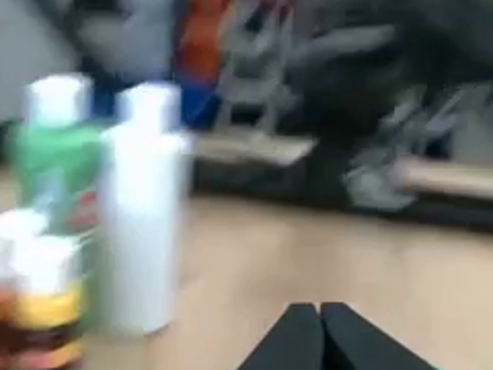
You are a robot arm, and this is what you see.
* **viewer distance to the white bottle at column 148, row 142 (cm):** 39
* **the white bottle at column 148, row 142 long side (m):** 0.17
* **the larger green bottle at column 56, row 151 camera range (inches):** 15
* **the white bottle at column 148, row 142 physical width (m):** 0.05
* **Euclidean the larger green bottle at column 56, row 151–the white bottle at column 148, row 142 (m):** 0.05
